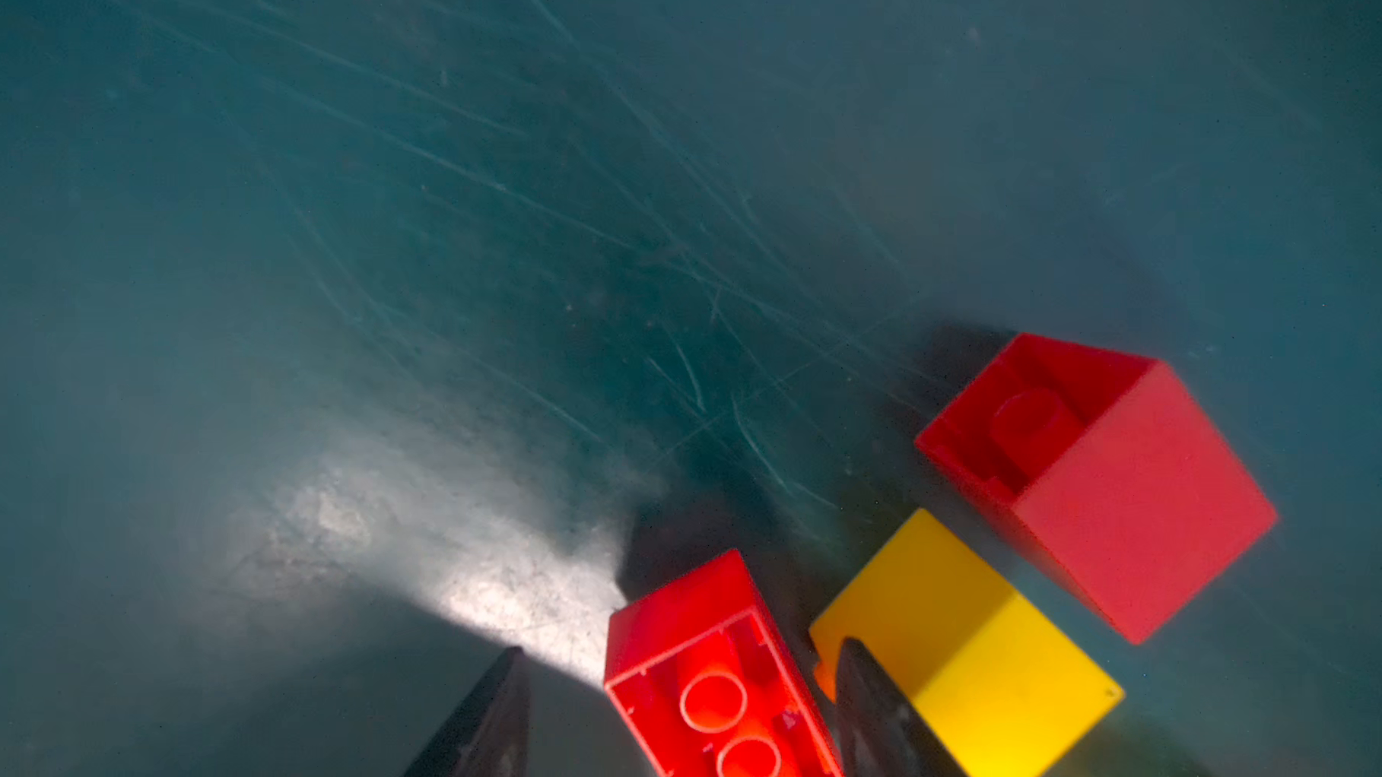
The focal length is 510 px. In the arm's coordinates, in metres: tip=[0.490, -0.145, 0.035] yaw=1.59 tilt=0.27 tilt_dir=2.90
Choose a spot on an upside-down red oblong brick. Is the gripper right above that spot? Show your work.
Upside-down red oblong brick: at (718, 677)
Spot straight below the gripper: (675, 634)
Error right in the image ≈ 0.008 m
Error up in the image ≈ -0.008 m
Image right, in the arm's axes = (cos(yaw), sin(yaw)) = (cos(1.59), sin(1.59)) = (-0.019, 1.000)
Image up, in the arm's axes = (-sin(yaw), cos(yaw)) = (-1.000, -0.019)
Move = error right · image right + error up · image up = 0.008 · (-0.019, 1.000) + (-0.008) · (-1.000, -0.019) = (0.008, 0.008) m
Goal = tip + move = (0.490, -0.145) + (0.008, 0.008) = (0.498, -0.137) m
Length of the move = √(0.008² + 0.008²) = 0.011 m
Lined up (within 0.02 m)? 0.011 < 0.02, so yes
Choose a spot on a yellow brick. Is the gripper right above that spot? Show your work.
Yellow brick: at (964, 644)
Spot straight below the gripper: (675, 634)
Error right in the image ≈ 0.048 m
Error up in the image ≈ 0.007 m
Image right, in the arm's axes = (cos(yaw), sin(yaw)) = (cos(1.59), sin(1.59)) = (-0.019, 1.000)
Image up, in the arm's axes = (-sin(yaw), cos(yaw)) = (-1.000, -0.019)
Move = error right · image right + error up · image up = 0.048 · (-0.019, 1.000) + 0.007 · (-1.000, -0.019) = (-0.008, 0.048) m
Goal = tip + move = (0.490, -0.145) + (-0.008, 0.048) = (0.482, -0.097) m
Length of the move = √((-0.008)² + 0.048²) = 0.049 m
Lined up (within 0.02 m)? 0.049 ≥ 0.02, so no
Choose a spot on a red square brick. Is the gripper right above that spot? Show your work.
Red square brick: at (1104, 479)
Spot straight below the gripper: (675, 634)
Error right in the image ≈ 0.067 m
Error up in the image ≈ 0.035 m
Image right, in the arm's axes = (cos(yaw), sin(yaw)) = (cos(1.59), sin(1.59)) = (-0.019, 1.000)
Image up, in the arm's axes = (-sin(yaw), cos(yaw)) = (-1.000, -0.019)
Move = error right · image right + error up · image up = 0.067 · (-0.019, 1.000) + 0.035 · (-1.000, -0.019) = (-0.036, 0.066) m
Goal = tip + move = (0.490, -0.145) + (-0.036, 0.066) = (0.454, -0.079) m
Length of the move = √((-0.036)² + 0.066²) = 0.075 m
Lined up (within 0.02 m)? 0.075 ≥ 0.02, so no
